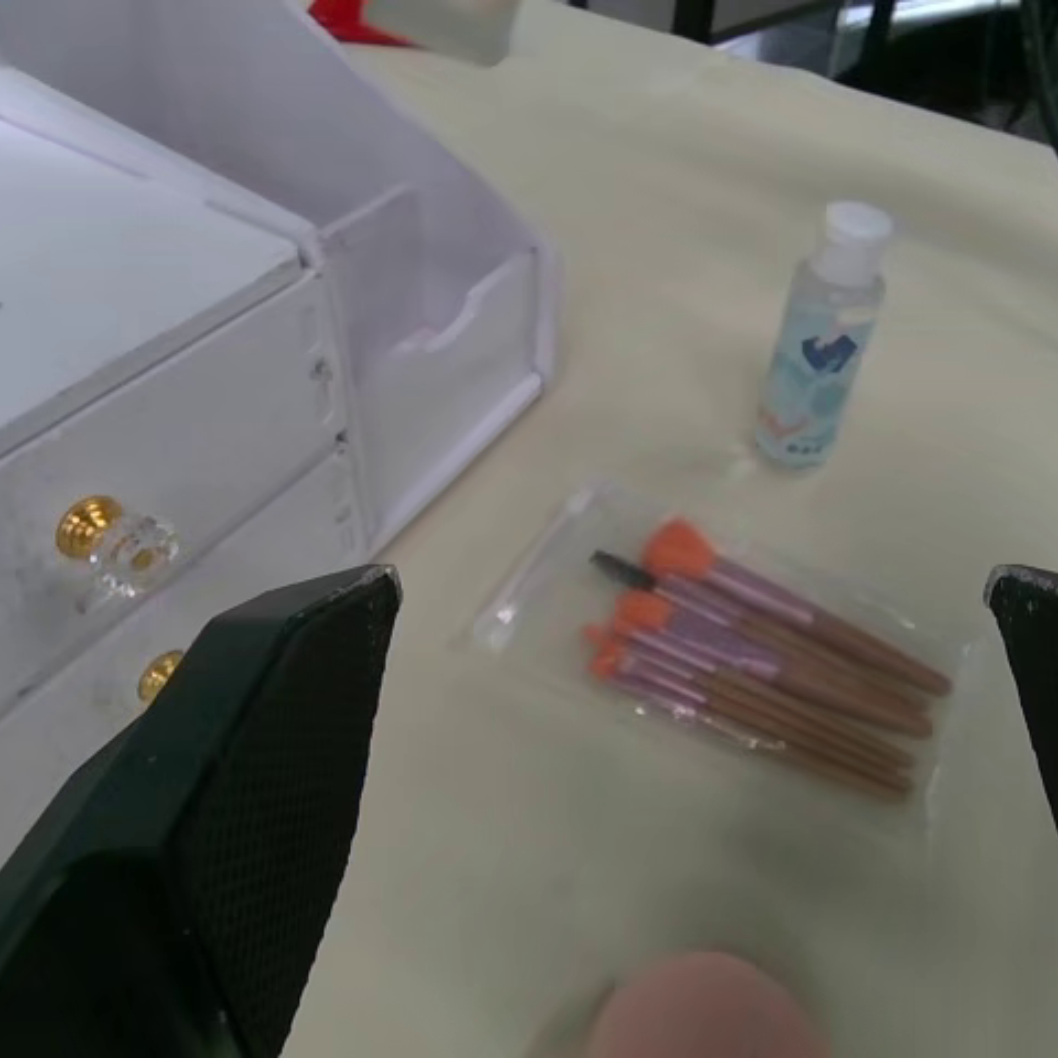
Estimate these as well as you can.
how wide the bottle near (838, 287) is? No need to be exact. 1 inch.
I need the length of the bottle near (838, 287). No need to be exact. 4 inches.
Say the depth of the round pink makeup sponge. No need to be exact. 8 inches.
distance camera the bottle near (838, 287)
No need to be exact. 11 inches.
